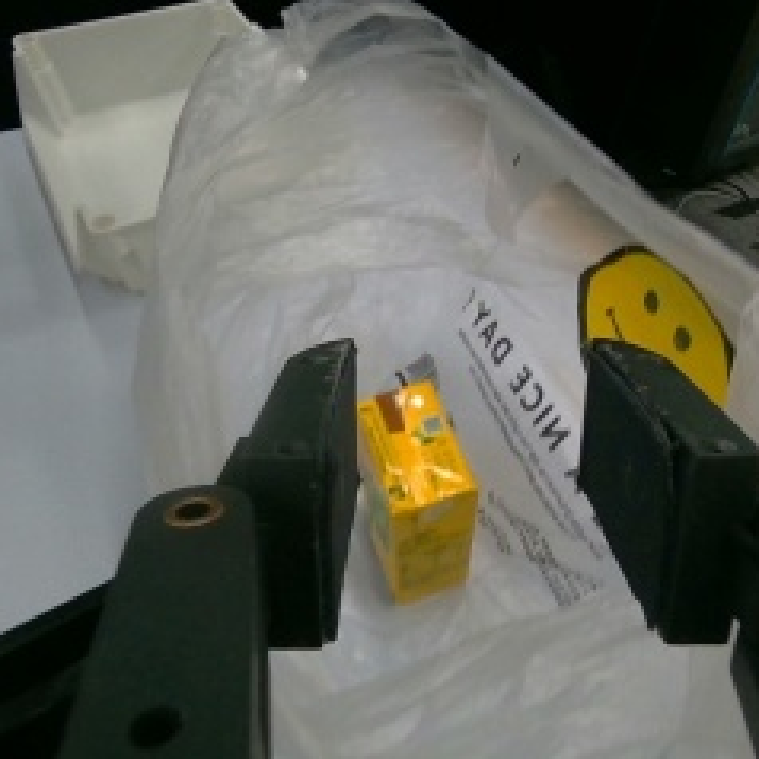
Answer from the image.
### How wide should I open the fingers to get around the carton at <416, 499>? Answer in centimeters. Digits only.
4.1

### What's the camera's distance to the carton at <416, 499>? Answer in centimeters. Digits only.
29.6

